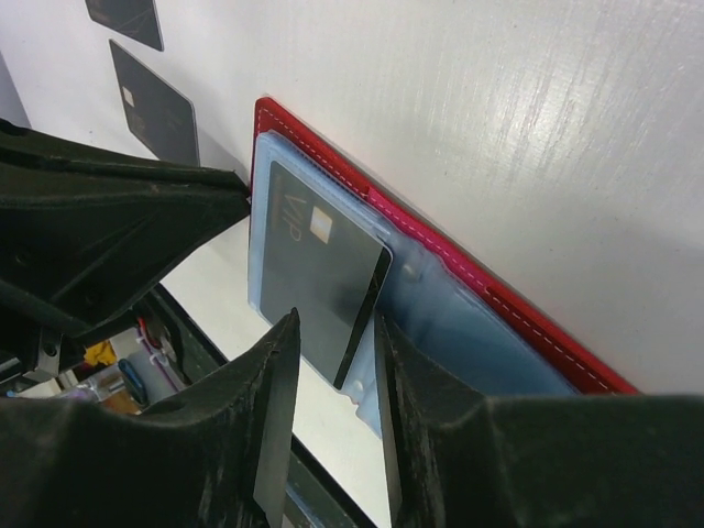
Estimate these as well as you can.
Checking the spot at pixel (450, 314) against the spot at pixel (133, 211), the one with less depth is the spot at pixel (450, 314).
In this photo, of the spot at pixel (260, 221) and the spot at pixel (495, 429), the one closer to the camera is the spot at pixel (495, 429).
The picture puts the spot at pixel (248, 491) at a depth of 0.078 meters.
